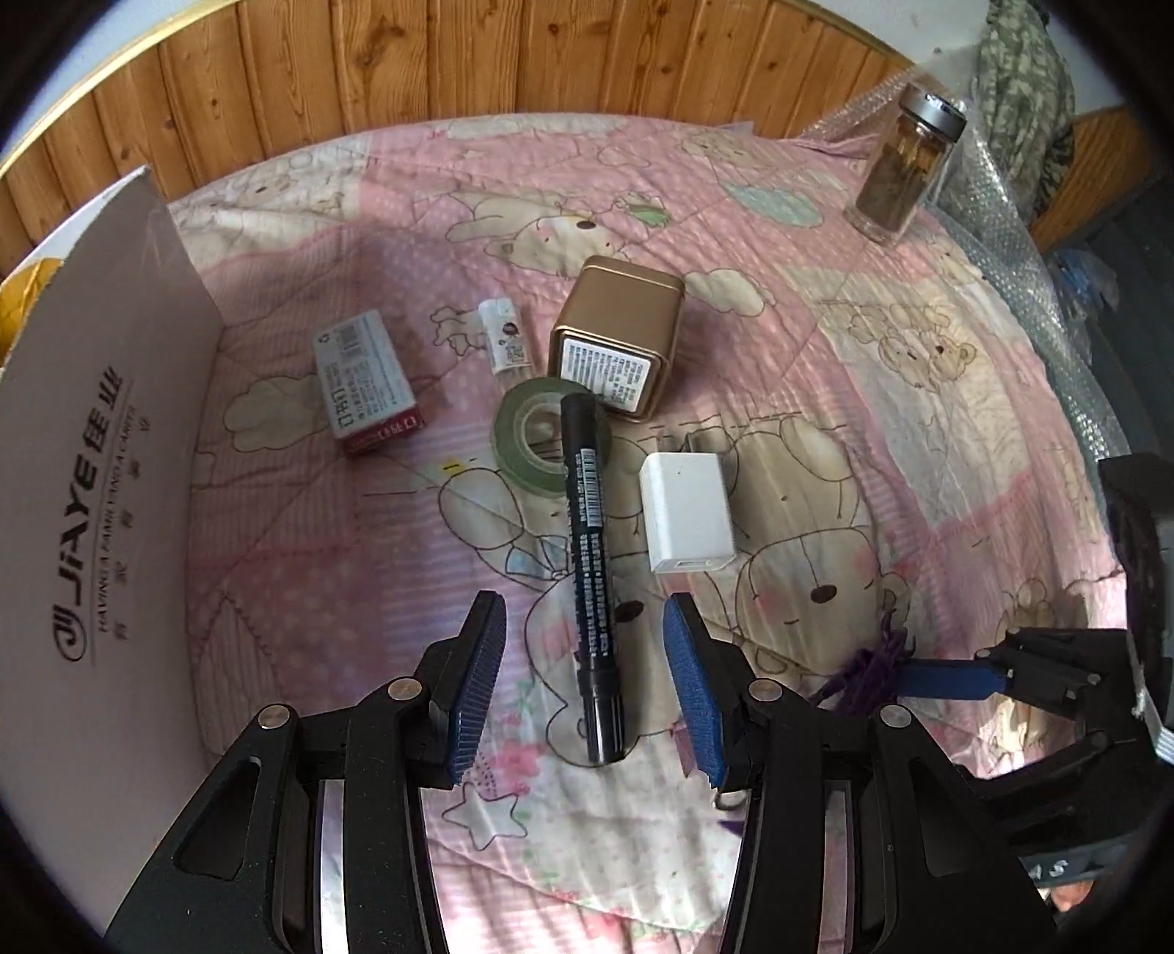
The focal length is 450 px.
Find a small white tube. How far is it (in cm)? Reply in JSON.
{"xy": [503, 338], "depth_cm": 20.0}
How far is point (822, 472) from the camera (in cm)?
19.8
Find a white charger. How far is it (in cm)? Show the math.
Pixel: (686, 511)
Opposite edges: (644, 517), (728, 506)
Size in the image = √((728 − 644)² + (517 − 506)²) = 85 px
True size ≈ 3.2 cm
Distance = focal length × true size / size in the image = 450 × 3.2 / 85 = 16.9 cm
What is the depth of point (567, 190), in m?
0.282
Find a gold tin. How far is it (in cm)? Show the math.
Pixel: (616, 338)
Opposite edges: (557, 318), (674, 355)
Size in the image = √((674 − 557)² + (355 − 318)²) = 123 px
True size ≈ 4.6 cm
Distance = focal length × true size / size in the image = 450 × 4.6 / 123 = 16.8 cm
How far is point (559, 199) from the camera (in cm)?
27.4
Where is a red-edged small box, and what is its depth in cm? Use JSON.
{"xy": [366, 382], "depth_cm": 17.2}
